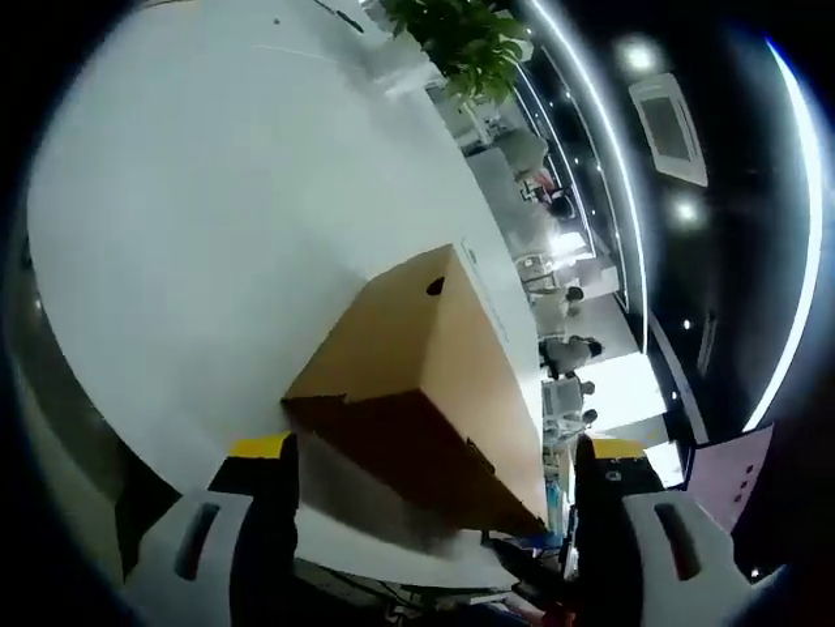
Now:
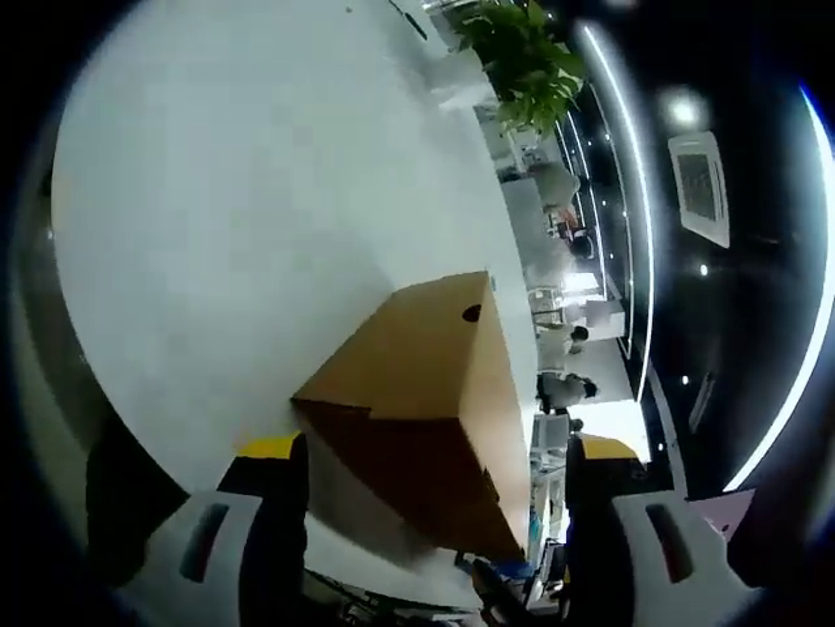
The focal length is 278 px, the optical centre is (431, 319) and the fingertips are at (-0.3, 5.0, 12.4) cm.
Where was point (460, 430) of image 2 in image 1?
[427, 401]
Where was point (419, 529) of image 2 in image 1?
[438, 514]
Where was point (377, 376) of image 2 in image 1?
[354, 361]
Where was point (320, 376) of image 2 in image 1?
[305, 374]
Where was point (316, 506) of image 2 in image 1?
[332, 505]
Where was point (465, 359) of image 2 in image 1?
[428, 332]
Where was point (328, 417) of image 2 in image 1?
[319, 416]
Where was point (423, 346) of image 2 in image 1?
[393, 323]
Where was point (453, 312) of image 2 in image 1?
[419, 289]
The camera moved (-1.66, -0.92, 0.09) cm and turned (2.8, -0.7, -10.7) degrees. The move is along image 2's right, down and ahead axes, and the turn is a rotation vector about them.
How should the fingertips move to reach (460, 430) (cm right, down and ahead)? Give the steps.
Same point in image 1: (427, 401)
Lens distortion: small
Without the rotation = (427, 401) rotated by (-2.8, 0.7, 10.7) degrees = (414, 414)
Disparity in x = 414 - 460 = -46 px
Pixels from centre = 414 - 431 = -17 px
Depth = (focal length * move right - pixels from centre * move ahead) / disparity = (278 * (-1.66) - (-17) * 0.09) / (-46) = (-461.48 - (-1.53)) / (-46) = -459.95 / (-46) = 10.0 cm
Right of the camera ~ 1.1 cm
Down from the camera ~ 4.3 cm
Offset = (right, down, depth) - fingertips = (1.1, 4.3, 10.0) - (-0.3, 5.0, 12.4) = (1.4, -0.7, -2.4) cm
Would the fingertips close on that exact spot? yes
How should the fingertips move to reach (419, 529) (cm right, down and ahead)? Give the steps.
Same point in image 1: (438, 514)
Lens distortion: too large to triangulate
Depth ~ 23.2 cm
Right of the camera ~ -1.3 cm
Down from the camera ~ 22.4 cm
Offset = (right, down, depth) - fingertips = (-1.3, 22.4, 23.2) - (-0.3, 5.0, 12.4) = (-1.0, 17.4, 10.8) cm
Would the fingertips close on that exact spot? no
